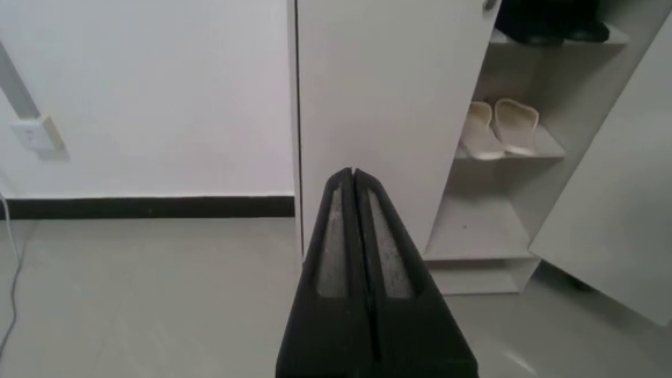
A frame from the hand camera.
the spot at pixel (470,304) farther than the spot at pixel (408,52) by	0.346 meters.
the spot at pixel (494,368) → the spot at pixel (408,52) length	0.577 meters.
the spot at pixel (212,144) to the spot at pixel (225,356) dist	0.413 meters.
camera depth of the spot at pixel (212,144)	0.785 meters.
the spot at pixel (134,197) range from camera	0.854 meters.
camera range to the spot at pixel (51,249)	0.822 meters.
